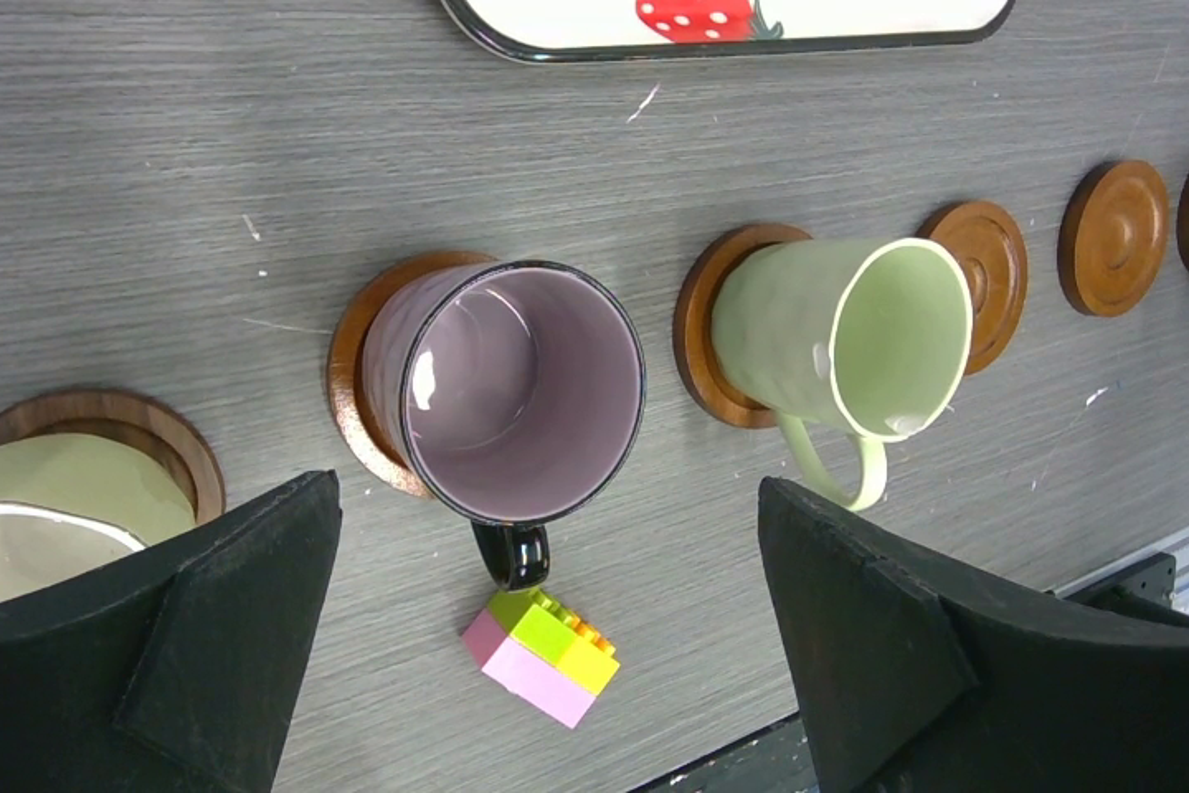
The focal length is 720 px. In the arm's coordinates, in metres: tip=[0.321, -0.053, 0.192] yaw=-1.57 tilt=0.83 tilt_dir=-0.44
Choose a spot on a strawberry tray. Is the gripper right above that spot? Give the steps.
Strawberry tray: at (535, 32)
Going straight down, the gripper lands at: (376, 389)
Gap right in the picture ~ 0.067 m
Gap up in the picture ~ 0.150 m
Picture right, in the arm's axes = (cos(yaw), sin(yaw)) = (cos(-1.57), sin(-1.57)) = (0.001, -1.000)
Picture up, in the arm's axes = (-sin(yaw), cos(yaw)) = (1.000, 0.001)
Move = gap right * picture right + gap up * picture up = 0.067 * (0.001, -1.000) + 0.150 * (1.000, 0.001) = (0.150, -0.067) m
New position = tip + move = (0.321, -0.053) + (0.150, -0.067) = (0.471, -0.120) m
Length of the move = sqrt(0.150**2 + (-0.067)**2) = 0.164 m
Lined up (within 0.02 m)? 0.164 >= 0.02, so no
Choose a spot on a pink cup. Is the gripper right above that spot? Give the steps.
Pink cup: at (502, 347)
Going straight down, the gripper lands at: (376, 389)
Gap right in the picture ~ 0.057 m
Gap up in the picture ~ 0.016 m
Picture right, in the arm's axes = (cos(yaw), sin(yaw)) = (cos(-1.57), sin(-1.57)) = (0.001, -1.000)
Picture up, in the arm's axes = (-sin(yaw), cos(yaw)) = (1.000, 0.001)
Move = gap right * picture right + gap up * picture up = 0.057 * (0.001, -1.000) + 0.016 * (1.000, 0.001) = (0.016, -0.057) m
New position = tip + move = (0.321, -0.053) + (0.016, -0.057) = (0.337, -0.110) m
Length of the move = sqrt(0.016**2 + (-0.057)**2) = 0.059 m
Lined up (within 0.02 m)? 0.059 >= 0.02, so no
